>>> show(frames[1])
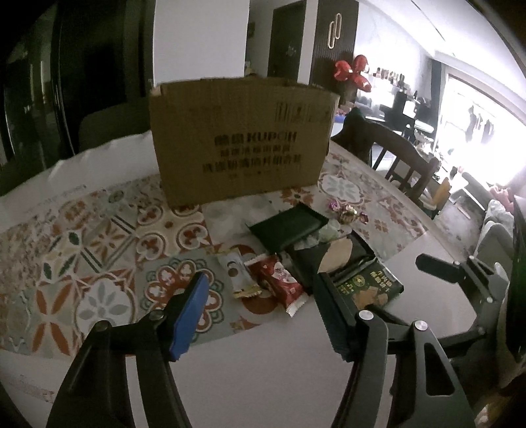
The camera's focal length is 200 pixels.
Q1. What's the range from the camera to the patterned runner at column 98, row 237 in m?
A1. 0.205 m.

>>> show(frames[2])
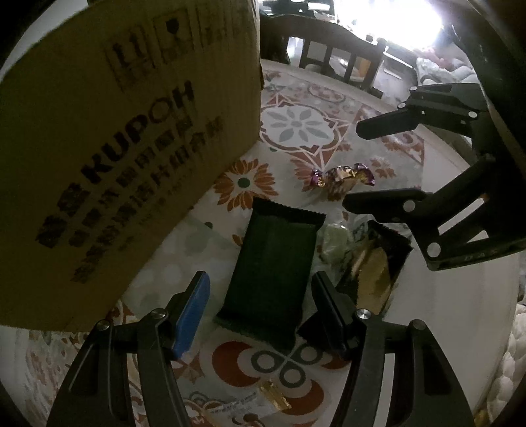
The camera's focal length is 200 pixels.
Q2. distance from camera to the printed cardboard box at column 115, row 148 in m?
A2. 0.065 m.

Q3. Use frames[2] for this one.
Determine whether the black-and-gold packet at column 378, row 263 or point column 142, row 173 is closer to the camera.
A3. Point column 142, row 173.

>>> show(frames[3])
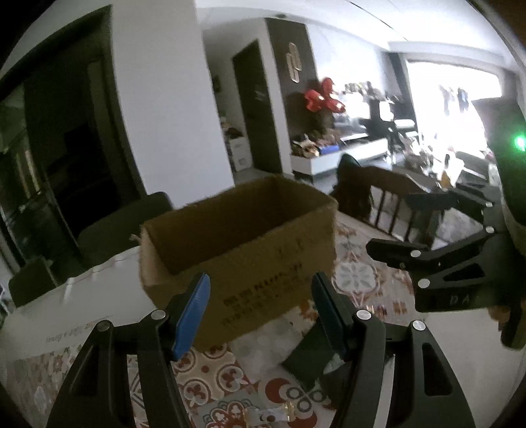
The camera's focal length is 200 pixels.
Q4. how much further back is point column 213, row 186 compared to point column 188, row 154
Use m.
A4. 0.180 m.

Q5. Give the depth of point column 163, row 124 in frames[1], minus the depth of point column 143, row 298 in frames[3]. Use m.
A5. -0.171 m.

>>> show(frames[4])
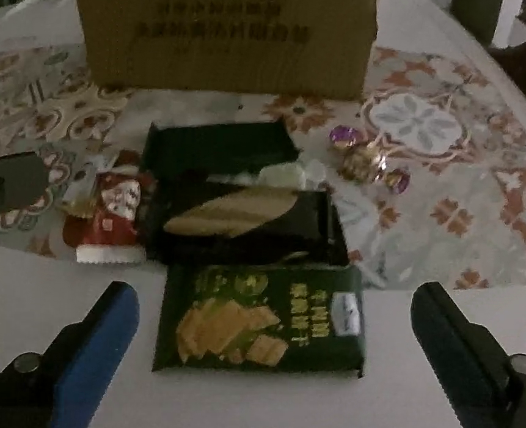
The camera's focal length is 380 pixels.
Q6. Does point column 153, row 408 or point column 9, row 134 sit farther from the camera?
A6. Point column 9, row 134.

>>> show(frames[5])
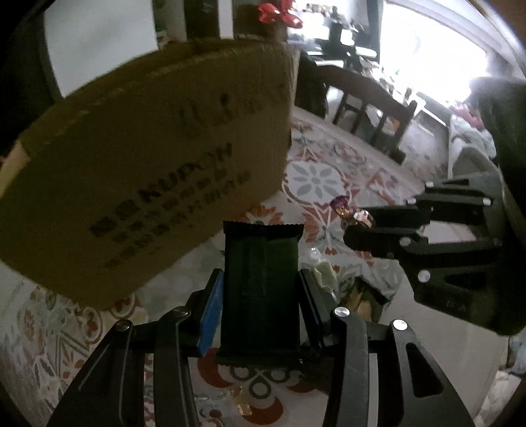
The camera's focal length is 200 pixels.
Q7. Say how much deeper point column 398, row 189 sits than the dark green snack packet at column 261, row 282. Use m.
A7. 0.116 m.

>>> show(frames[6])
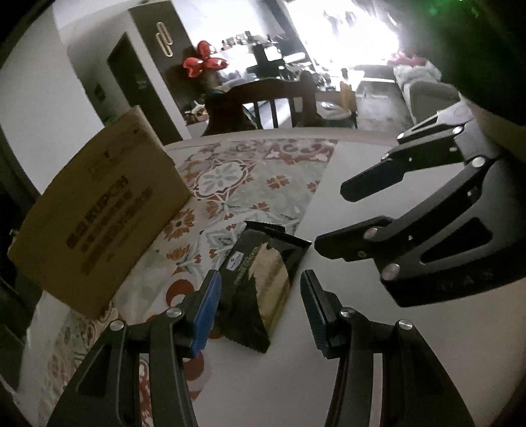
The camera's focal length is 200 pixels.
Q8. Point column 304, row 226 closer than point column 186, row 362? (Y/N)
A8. N.

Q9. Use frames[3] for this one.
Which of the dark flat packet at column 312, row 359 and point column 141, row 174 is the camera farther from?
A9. Point column 141, row 174.

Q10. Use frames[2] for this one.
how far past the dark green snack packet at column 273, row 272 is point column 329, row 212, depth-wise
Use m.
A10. 0.025 m.

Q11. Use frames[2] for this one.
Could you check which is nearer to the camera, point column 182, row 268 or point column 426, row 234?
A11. Point column 426, row 234.

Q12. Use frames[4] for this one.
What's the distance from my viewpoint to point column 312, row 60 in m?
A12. 0.256 m.

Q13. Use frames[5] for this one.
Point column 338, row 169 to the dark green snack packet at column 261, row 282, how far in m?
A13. 0.195 m.

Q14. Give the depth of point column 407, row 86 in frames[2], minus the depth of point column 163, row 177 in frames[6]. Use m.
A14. 1.378 m.

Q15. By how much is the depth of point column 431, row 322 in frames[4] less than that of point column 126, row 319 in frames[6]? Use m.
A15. 0.073 m.

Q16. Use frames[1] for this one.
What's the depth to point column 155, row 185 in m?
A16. 0.293 m.

